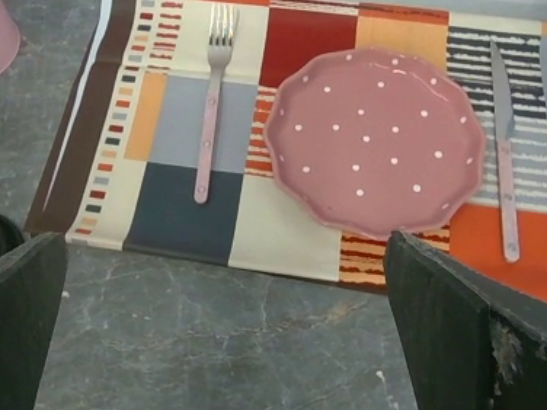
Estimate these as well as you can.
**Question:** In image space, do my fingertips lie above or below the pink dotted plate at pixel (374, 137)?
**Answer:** below

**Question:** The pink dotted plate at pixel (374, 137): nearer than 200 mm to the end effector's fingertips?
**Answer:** no

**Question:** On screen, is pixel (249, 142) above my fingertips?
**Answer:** yes

